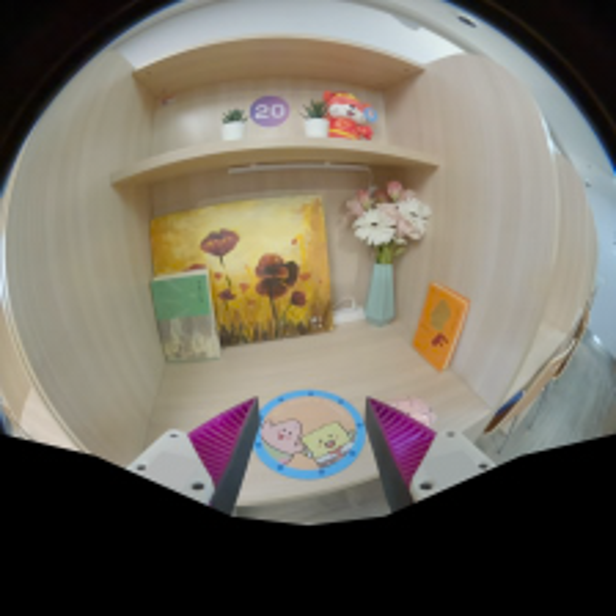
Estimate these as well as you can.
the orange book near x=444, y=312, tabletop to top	7.3 inches.
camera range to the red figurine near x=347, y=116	19.0 inches.
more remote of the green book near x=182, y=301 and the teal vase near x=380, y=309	The teal vase.
